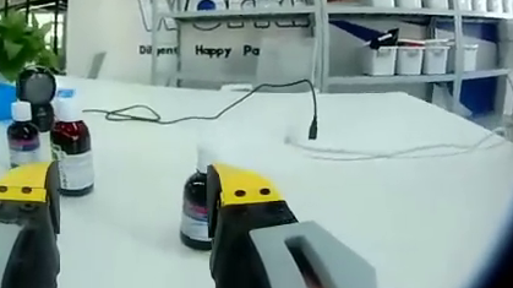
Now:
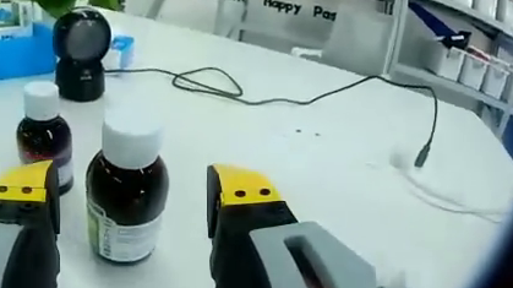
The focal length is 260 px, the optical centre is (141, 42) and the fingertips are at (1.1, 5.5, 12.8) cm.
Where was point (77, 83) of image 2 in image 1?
[35, 119]
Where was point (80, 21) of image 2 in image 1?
[33, 75]
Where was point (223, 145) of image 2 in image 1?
[144, 156]
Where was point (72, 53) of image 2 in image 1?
[30, 97]
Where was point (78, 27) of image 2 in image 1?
[33, 79]
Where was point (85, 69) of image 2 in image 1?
[40, 107]
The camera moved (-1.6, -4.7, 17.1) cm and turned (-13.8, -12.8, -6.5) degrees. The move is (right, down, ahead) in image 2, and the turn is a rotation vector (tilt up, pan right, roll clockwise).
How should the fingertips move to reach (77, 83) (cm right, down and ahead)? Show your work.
Match in image 1: (35, 119)
Lens distortion: too large to triangulate
Depth ≈ 37.1 cm
Right of the camera ≈ -9.4 cm
Down from the camera ≈ 6.0 cm
From the fingertips = (right, down, depth) − fingertips = (-9.4, 6.0, 37.1) − (1.1, 5.5, 12.8) = (-10.5, 0.5, 24.3) cm
Between the fingers? no
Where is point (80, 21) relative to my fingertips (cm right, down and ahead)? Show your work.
Match in image 1: (33, 75)
Lens distortion: too large to triangulate
Depth ≈ 36.3 cm
Right of the camera ≈ -8.7 cm
Down from the camera ≈ -3.1 cm
From the fingertips = (right, down, depth) − fingertips = (-8.7, -3.1, 36.3) − (1.1, 5.5, 12.8) = (-9.8, -8.6, 23.5) cm
Between the fingers? no
